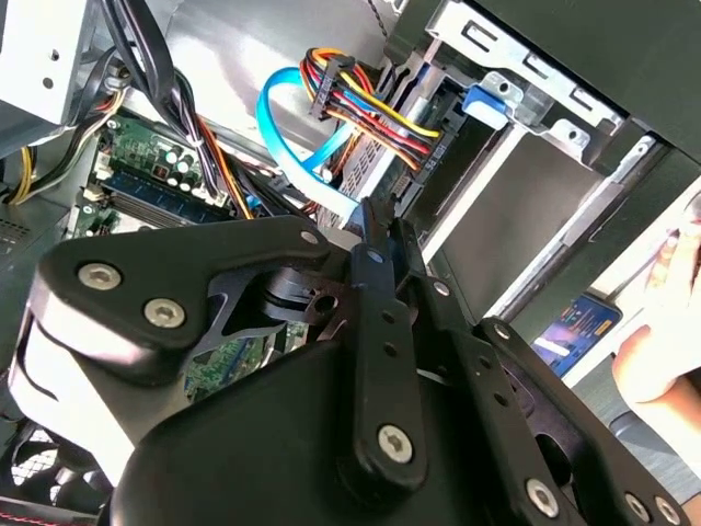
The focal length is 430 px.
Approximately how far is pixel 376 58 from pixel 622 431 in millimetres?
706

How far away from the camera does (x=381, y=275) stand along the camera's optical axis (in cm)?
11.4

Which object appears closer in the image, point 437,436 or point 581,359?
point 437,436

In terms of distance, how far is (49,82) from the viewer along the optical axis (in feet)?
0.48

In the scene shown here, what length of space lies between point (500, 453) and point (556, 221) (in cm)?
16.6

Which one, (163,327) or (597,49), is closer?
(163,327)

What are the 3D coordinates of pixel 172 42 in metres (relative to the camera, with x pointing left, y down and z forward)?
(0.118, -0.146, 0.287)

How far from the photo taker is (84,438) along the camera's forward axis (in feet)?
0.23

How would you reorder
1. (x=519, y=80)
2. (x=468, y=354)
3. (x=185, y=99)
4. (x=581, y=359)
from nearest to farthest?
(x=468, y=354) < (x=519, y=80) < (x=185, y=99) < (x=581, y=359)

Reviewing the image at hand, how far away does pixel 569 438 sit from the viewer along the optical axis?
9.3cm

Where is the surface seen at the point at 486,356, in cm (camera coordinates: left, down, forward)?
(-3.0, 2.1, 9.5)

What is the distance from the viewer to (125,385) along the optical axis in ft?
0.22

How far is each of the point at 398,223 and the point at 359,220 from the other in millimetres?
16

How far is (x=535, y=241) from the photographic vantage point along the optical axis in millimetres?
221

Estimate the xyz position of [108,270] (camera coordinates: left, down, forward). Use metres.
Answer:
(0.041, 0.002, 0.073)

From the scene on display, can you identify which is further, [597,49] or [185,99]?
[185,99]

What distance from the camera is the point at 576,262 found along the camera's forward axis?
183 mm

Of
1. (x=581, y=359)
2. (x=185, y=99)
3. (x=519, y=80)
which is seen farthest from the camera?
(x=581, y=359)

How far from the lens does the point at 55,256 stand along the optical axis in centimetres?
6.9

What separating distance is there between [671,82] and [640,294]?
33.3 cm

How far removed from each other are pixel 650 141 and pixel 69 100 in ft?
0.71

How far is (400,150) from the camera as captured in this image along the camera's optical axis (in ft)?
0.56

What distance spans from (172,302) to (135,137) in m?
0.28
